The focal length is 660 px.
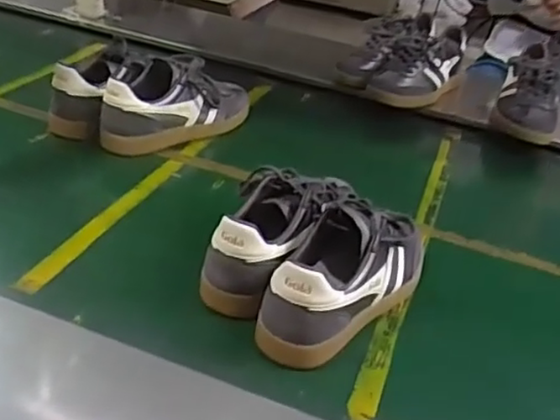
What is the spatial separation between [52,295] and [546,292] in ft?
1.858

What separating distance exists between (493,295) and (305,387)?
13.14 inches

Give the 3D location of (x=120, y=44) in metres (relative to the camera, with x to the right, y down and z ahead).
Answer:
(-0.258, -0.266, 1.053)

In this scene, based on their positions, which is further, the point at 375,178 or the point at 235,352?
the point at 375,178

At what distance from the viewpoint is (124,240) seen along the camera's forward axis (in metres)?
0.761

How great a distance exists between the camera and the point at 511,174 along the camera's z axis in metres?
1.274

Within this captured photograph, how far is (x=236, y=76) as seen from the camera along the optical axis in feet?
4.201

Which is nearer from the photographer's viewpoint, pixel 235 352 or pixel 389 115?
pixel 235 352

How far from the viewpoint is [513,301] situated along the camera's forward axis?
820 millimetres

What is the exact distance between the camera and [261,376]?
64.1cm

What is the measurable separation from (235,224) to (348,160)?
1.792ft

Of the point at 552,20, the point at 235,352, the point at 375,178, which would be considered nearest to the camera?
the point at 235,352

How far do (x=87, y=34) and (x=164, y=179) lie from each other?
1.933ft

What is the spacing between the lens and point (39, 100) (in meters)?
1.082

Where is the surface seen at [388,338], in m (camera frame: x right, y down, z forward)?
(0.112, 0.133, 0.683)

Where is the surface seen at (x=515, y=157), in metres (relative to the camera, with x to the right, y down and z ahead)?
(0.450, -0.100, 1.263)

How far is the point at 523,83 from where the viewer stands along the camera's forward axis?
118.5cm

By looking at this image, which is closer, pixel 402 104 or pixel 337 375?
pixel 337 375

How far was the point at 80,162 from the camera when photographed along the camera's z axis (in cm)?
94.6

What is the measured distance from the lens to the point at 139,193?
2.807 ft

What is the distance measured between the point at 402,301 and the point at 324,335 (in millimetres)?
160

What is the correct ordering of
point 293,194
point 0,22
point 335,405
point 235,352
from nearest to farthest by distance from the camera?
point 335,405 → point 235,352 → point 293,194 → point 0,22

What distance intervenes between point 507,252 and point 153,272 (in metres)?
0.454
